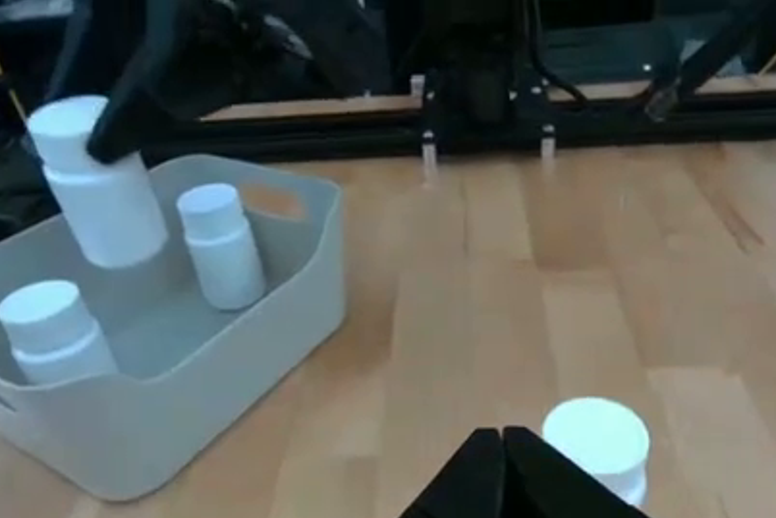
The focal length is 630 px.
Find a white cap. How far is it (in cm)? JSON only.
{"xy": [45, 319], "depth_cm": 28.3}
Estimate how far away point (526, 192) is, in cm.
50.7
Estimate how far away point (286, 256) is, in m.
0.399
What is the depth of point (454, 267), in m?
0.427
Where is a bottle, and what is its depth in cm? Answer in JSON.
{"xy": [221, 244], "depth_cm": 36.6}
